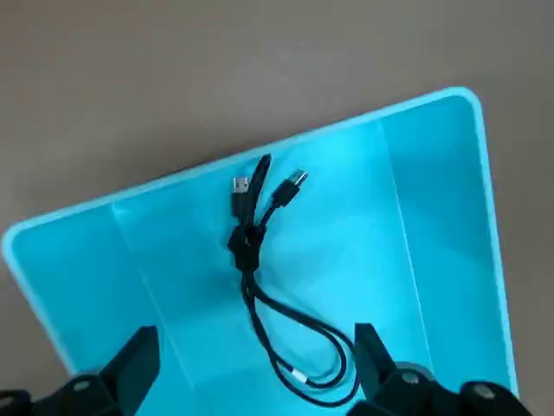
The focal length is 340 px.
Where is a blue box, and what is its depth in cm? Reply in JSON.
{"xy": [385, 242], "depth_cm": 28.6}
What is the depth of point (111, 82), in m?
0.238
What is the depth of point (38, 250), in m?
0.174
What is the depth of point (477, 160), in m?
0.174
